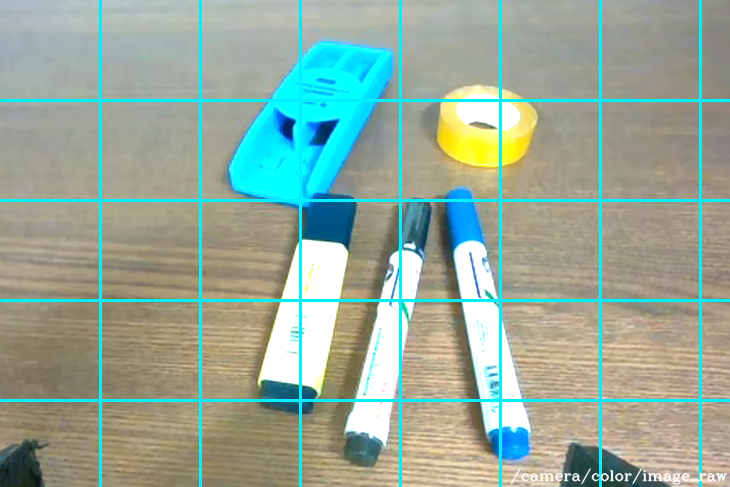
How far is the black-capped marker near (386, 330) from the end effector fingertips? 140mm
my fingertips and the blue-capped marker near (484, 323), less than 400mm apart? yes
